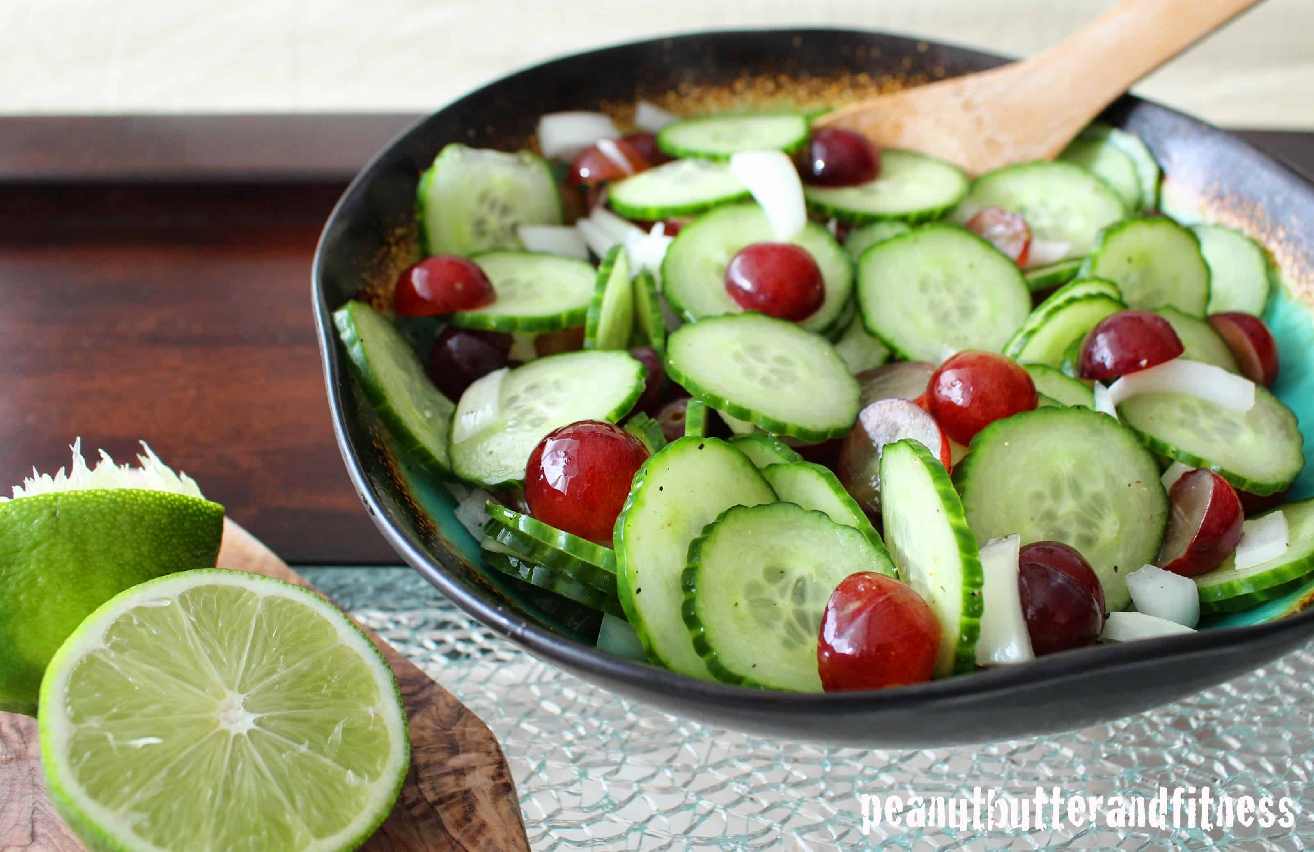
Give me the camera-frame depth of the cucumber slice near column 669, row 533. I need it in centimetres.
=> Approximately 28.8 centimetres
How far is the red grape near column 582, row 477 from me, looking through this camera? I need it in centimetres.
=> Approximately 29.9 centimetres
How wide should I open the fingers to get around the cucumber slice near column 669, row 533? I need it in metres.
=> Approximately 0.044 metres
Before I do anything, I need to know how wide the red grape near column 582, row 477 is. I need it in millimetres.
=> Approximately 20 millimetres
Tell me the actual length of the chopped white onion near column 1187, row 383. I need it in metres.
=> Approximately 0.031 metres
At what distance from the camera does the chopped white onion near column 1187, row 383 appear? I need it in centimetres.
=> Approximately 33.9 centimetres
